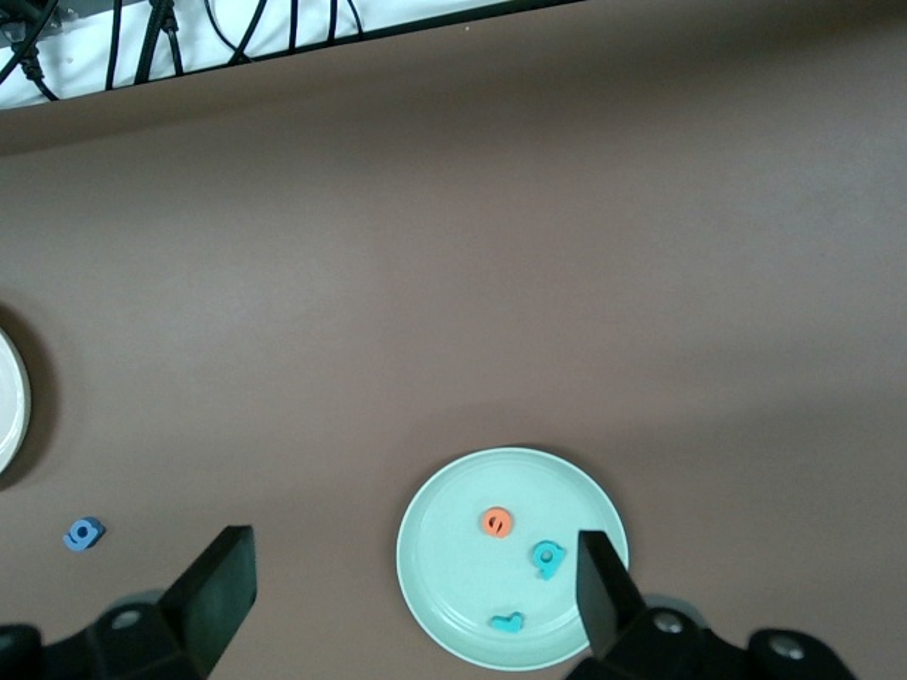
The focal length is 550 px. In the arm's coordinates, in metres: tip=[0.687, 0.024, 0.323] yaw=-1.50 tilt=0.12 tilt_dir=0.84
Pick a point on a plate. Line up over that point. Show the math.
Plate: at (468, 577)
Going straight down, the gripper lands at: (473, 400)
Offset right in the image ~ -0.006 m
Offset up in the image ~ -0.161 m
Image right, in the arm's axes = (cos(yaw), sin(yaw)) = (cos(-1.50), sin(-1.50)) = (0.071, -0.997)
Image up, in the arm's axes = (-sin(yaw), cos(yaw)) = (0.997, 0.071)
Move = offset right * image right + offset up * image up = -0.006 * (0.071, -0.997) + (-0.161) * (0.997, 0.071) = (-0.161, -0.005) m
New position = tip + move = (0.687, 0.024) + (-0.161, -0.005) = (0.526, 0.019) m
Length of the move = sqrt((-0.161)**2 + (-0.005)**2) = 0.161 m
Lined up before the move (within 0.02 m)? 0.161 >= 0.02, so no
